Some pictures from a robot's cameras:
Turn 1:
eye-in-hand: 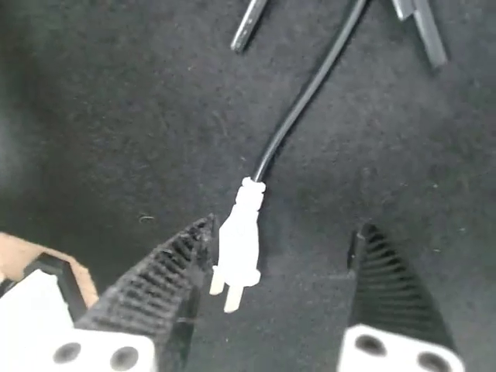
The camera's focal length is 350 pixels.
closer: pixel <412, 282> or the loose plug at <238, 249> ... pixel <412, 282>
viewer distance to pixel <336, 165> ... 5 in
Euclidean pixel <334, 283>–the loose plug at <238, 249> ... 2 in
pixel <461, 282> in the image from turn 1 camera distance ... 6 in
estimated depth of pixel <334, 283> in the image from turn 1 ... 6 in
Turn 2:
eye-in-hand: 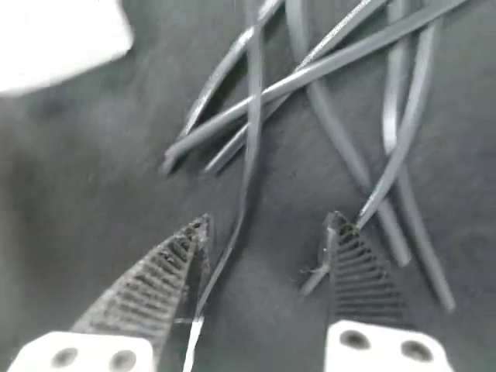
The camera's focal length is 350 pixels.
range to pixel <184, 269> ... 4 in
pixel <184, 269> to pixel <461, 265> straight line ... 4 in
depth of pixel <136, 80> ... 5 in
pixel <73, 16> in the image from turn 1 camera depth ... 5 in
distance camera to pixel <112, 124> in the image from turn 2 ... 5 in
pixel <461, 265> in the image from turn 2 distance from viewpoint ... 5 in
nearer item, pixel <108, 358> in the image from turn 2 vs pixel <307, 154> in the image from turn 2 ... pixel <108, 358> in the image from turn 2
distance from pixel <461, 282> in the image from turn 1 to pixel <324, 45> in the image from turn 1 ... 4 in
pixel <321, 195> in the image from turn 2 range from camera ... 5 in
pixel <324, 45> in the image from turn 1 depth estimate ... 5 in
